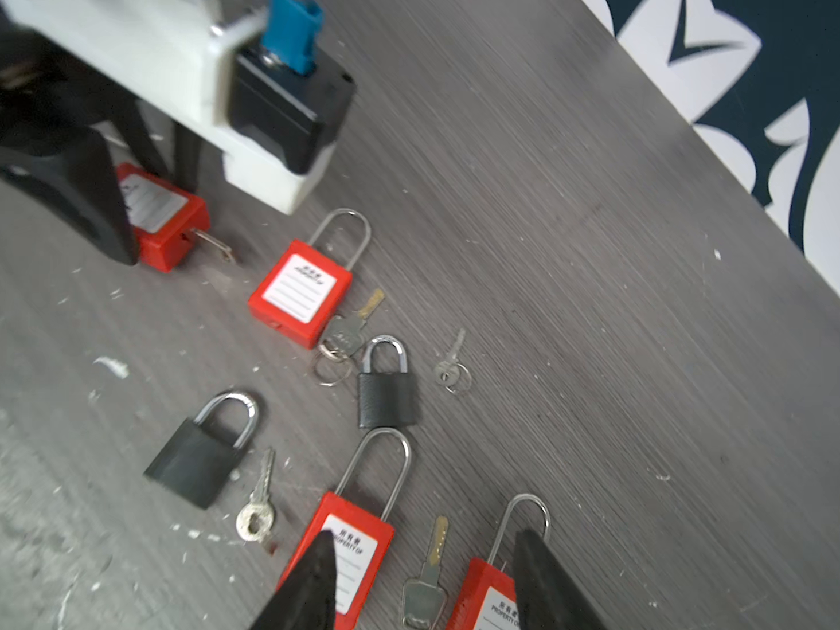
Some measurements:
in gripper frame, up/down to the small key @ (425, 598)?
down 121 mm
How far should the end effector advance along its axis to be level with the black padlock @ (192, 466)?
74 mm
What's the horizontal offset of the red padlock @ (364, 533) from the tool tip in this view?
left 29 mm
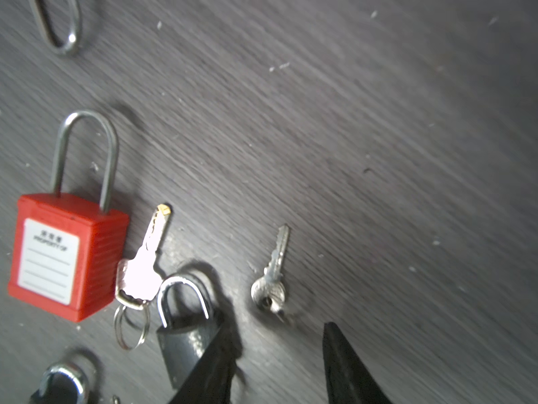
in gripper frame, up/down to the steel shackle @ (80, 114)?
up 75 mm
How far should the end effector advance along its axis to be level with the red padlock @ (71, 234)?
20 mm
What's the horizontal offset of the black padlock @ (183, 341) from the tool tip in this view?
left 43 mm
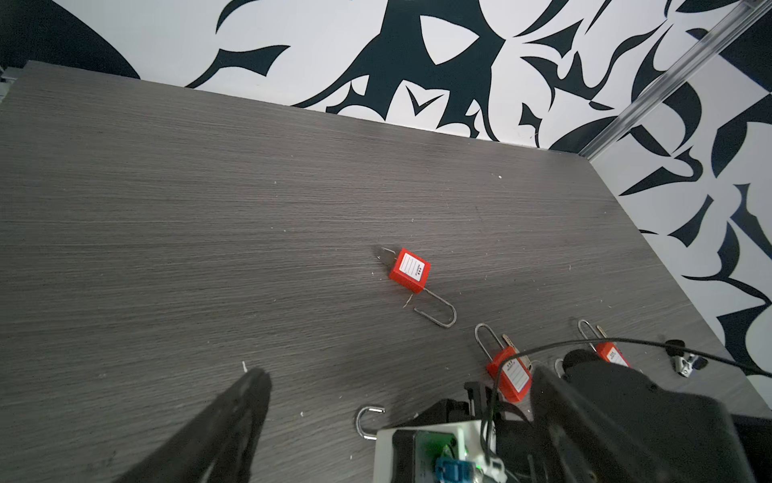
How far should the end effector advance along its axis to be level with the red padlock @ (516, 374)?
156 mm
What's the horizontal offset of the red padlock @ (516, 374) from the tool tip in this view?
right 148 mm
